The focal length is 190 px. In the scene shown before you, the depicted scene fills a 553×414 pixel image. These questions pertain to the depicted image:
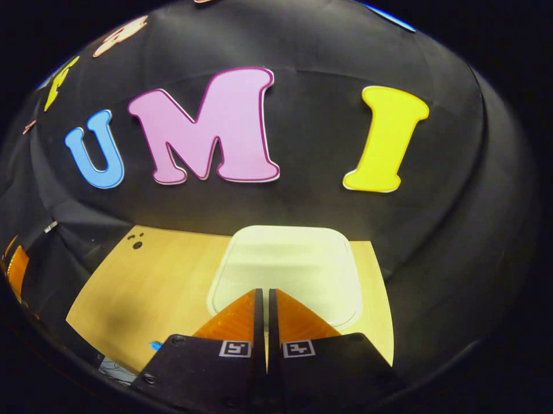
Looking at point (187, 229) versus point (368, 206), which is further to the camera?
point (187, 229)

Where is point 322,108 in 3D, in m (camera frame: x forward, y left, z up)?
(0.297, -0.090, 0.209)

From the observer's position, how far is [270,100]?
0.293 m

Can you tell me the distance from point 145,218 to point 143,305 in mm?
397

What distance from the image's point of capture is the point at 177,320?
0.368 m

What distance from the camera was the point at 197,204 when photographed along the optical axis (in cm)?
52.4

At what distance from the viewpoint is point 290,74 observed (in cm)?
25.0

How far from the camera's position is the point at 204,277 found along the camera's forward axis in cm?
52.1

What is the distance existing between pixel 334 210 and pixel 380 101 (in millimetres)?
340

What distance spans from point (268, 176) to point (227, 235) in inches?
13.52

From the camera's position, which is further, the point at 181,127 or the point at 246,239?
the point at 181,127

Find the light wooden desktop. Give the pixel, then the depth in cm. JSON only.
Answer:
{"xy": [155, 287], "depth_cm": 46.1}

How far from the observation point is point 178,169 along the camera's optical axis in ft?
1.373

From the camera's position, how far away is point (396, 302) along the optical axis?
0.549 meters

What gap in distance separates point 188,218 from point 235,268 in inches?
16.81

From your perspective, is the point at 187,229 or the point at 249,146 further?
the point at 187,229

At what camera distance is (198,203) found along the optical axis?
0.524 m

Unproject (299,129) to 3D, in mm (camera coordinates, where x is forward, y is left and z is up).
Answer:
(335, -47, 174)
